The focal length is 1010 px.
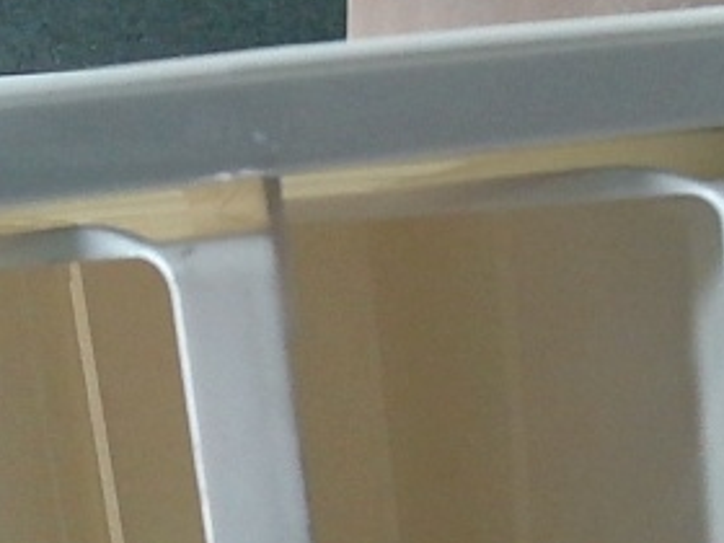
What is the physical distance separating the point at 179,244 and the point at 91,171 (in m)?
0.012

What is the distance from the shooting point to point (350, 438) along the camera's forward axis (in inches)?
9.08

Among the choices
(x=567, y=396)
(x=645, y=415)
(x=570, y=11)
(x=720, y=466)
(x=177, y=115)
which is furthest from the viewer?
(x=570, y=11)

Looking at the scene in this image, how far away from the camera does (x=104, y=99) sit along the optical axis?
103 mm

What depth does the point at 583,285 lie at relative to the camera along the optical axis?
177mm

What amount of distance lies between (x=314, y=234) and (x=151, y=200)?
10.6 cm

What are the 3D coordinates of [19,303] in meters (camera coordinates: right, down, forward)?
(-0.064, 0.006, 0.188)

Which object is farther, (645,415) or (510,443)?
(510,443)

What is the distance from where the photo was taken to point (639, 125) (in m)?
0.115

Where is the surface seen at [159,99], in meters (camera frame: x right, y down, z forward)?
(-0.021, -0.017, 0.103)

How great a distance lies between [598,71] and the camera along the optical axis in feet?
0.368

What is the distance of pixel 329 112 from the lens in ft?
0.351

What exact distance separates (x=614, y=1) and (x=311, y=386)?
4.32 inches

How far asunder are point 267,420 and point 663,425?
0.263 ft

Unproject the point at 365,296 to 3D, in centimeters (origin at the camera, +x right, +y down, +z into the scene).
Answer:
(0.1, 0.6, 21.9)

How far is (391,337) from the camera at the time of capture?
22.1cm

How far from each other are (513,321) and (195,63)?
4.27 inches

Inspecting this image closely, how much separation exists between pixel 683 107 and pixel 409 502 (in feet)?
0.456

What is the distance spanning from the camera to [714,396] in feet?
0.425

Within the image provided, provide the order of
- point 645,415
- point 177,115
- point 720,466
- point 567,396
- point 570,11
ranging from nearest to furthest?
point 177,115 < point 720,466 < point 645,415 < point 567,396 < point 570,11

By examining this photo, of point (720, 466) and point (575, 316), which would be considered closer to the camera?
point (720, 466)

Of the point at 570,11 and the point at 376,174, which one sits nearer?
the point at 376,174

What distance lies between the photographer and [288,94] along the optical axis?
10.6 centimetres
